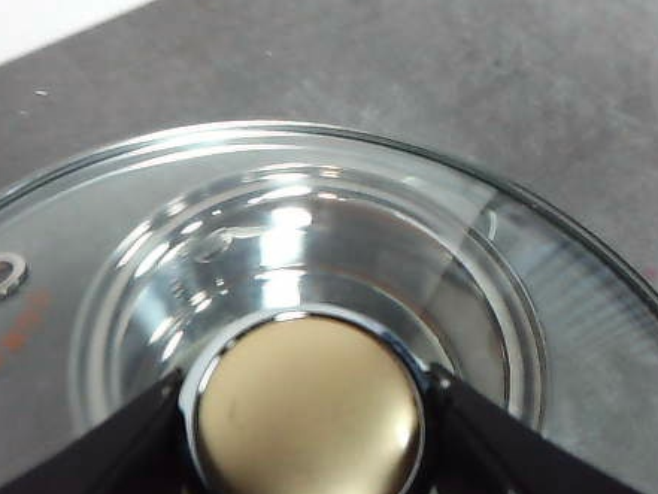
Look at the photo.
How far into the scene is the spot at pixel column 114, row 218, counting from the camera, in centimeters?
20.5 centimeters
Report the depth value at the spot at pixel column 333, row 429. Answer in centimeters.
10.5 centimeters
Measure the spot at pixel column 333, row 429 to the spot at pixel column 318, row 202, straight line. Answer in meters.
0.118 meters
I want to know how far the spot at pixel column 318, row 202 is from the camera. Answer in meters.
0.215 meters
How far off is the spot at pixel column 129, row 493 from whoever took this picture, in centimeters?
9.1 centimeters
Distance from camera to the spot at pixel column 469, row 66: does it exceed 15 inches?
yes
